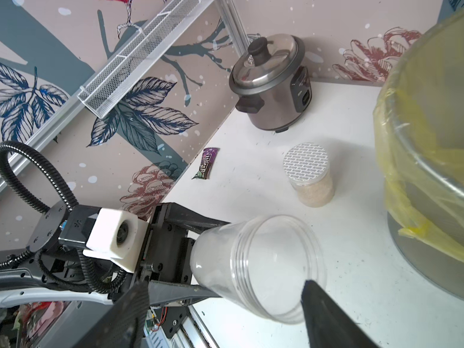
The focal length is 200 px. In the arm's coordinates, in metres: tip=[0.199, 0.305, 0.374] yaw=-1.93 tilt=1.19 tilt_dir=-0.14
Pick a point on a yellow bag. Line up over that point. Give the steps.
Yellow bag: pixel (443, 110)
Going straight down, the gripper lands at: (253, 301)
Offset right in the picture ≈ 0.232 m
Offset up in the picture ≈ 0.213 m
Picture right, in the arm's axes = (cos(yaw), sin(yaw)) = (cos(-1.93), sin(-1.93)) = (-0.352, -0.936)
Picture up, in the arm's axes = (-sin(yaw), cos(yaw)) = (0.936, -0.352)
Move = offset right × picture right + offset up × picture up = 0.232 × (-0.352, -0.936) + 0.213 × (0.936, -0.352) = (0.118, -0.292) m
Goal = tip + move = (0.199, 0.305) + (0.118, -0.292) = (0.317, 0.013) m
Length of the move = √(0.118² + (-0.292)²) = 0.315 m
Lined up before moving (within 0.02 m)? 0.315 ≥ 0.02, so no
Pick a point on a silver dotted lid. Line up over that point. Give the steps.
Silver dotted lid: pixel (306, 161)
Going straight down, the gripper lands at: (253, 301)
Offset right in the picture ≈ 0.051 m
Offset up in the picture ≈ 0.240 m
Picture right, in the arm's axes = (cos(yaw), sin(yaw)) = (cos(-1.93), sin(-1.93)) = (-0.352, -0.936)
Picture up, in the arm's axes = (-sin(yaw), cos(yaw)) = (0.936, -0.352)
Move = offset right × picture right + offset up × picture up = 0.051 × (-0.352, -0.936) + 0.240 × (0.936, -0.352) = (0.207, -0.132) m
Goal = tip + move = (0.199, 0.305) + (0.207, -0.132) = (0.406, 0.173) m
Length of the move = √(0.207² + (-0.132)²) = 0.246 m
Lined up before moving (within 0.02 m)? 0.246 ≥ 0.02, so no
